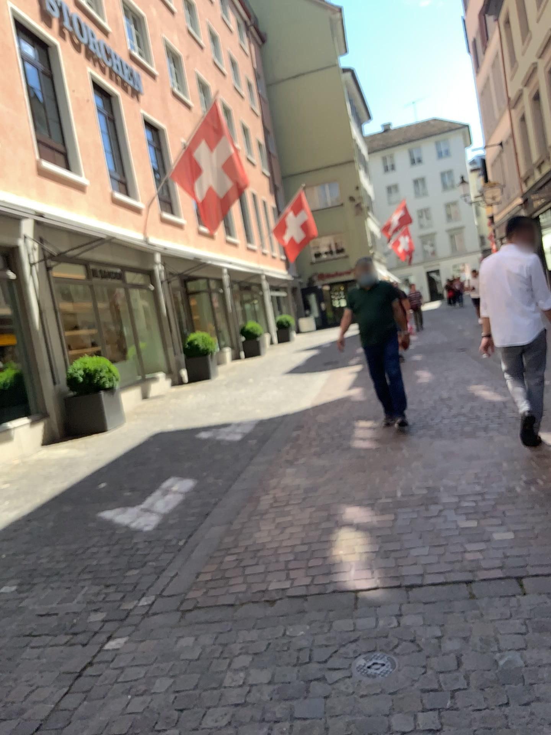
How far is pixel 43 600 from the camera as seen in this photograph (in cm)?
335

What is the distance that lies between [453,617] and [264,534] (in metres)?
1.53

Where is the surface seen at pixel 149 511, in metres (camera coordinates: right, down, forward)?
(-0.95, 1.08, 4.63)

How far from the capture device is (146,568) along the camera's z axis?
3533 millimetres

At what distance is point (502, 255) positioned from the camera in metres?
4.54

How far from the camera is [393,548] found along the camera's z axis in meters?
3.19

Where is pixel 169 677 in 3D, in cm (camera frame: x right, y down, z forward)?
(-41, 120, 238)

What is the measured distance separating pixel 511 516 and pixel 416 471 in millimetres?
1116

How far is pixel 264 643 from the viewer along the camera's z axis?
98.6 inches

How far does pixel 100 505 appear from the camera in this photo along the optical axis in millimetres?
4980

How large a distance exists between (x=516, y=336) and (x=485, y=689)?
9.73 ft

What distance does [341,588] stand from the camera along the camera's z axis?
9.41ft

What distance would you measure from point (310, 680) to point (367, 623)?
42 cm

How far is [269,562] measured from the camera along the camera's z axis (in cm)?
331

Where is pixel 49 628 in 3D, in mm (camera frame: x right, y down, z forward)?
(-1097, 1268, 2996)

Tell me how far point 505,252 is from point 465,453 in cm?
150

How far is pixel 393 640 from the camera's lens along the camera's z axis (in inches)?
92.6
